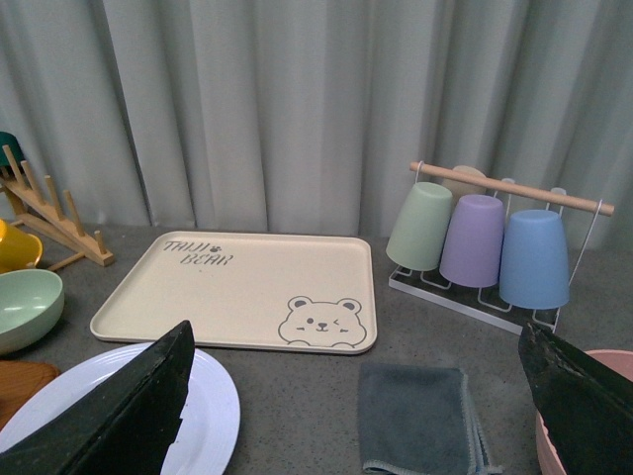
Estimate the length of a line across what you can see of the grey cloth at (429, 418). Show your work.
Physical size ≈ 12.1 cm
Endpoints: (358, 418), (477, 418)
Size in the image = 477 − 358 = 119 px
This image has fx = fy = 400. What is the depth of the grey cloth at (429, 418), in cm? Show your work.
Distance from the camera = focal length × physical size / size in the image = 400 × 12.1 / 119 = 40.7 cm
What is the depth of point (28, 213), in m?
0.78
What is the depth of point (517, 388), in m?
0.45
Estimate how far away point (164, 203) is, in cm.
73.2
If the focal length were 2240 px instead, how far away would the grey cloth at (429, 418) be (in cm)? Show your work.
Distance from the camera = focal length × physical size / size in the image = 2240 × 12.1 / 119 = 227.8 cm
